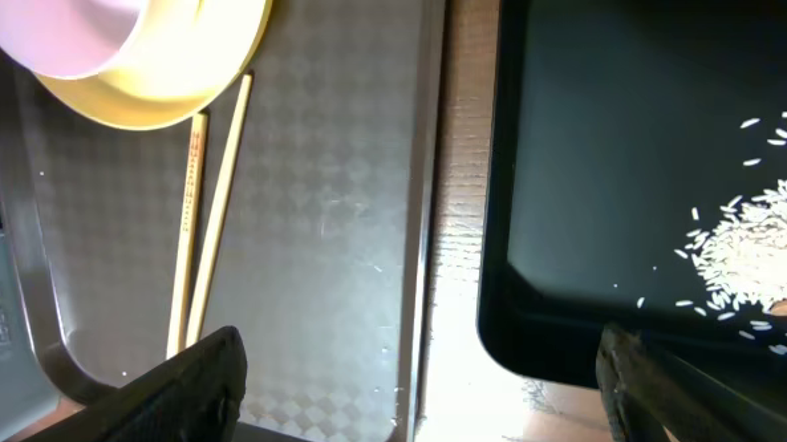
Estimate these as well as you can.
closest to claw, the black tray at [650, 56] or the round yellow plate at [143, 98]: the black tray
